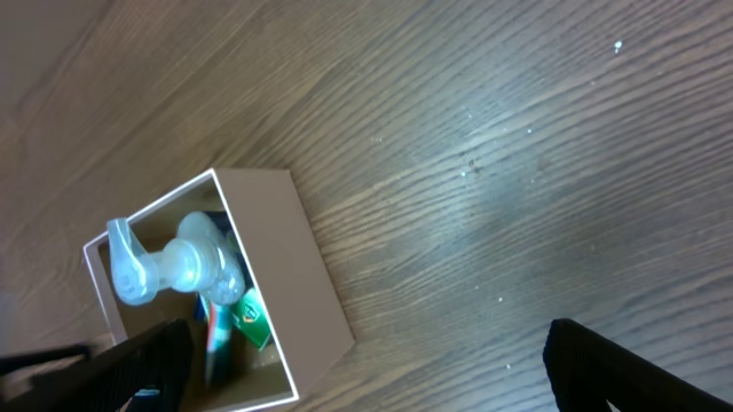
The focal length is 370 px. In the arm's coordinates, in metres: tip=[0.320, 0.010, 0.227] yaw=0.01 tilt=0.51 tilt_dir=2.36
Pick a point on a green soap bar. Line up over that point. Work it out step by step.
Green soap bar: pixel (247, 310)
Going straight down, the gripper lands at: (467, 227)
Gap right in the image ≈ -0.207 m
Gap up in the image ≈ -0.092 m
Image right, in the arm's axes = (cos(yaw), sin(yaw)) = (cos(0.01), sin(0.01)) = (1.000, 0.010)
Image up, in the arm's axes = (-sin(yaw), cos(yaw)) = (-0.010, 1.000)
Move = gap right × image right + gap up × image up = -0.207 × (1.000, 0.010) + (-0.092) × (-0.010, 1.000) = (-0.206, -0.094) m
New position = tip + move = (0.320, 0.010) + (-0.206, -0.094) = (0.114, -0.084) m
Distance to move = √((-0.206)² + (-0.094)²) = 0.226 m
Lined up to begin with (within 0.02 m)? 0.226 ≥ 0.02, so no
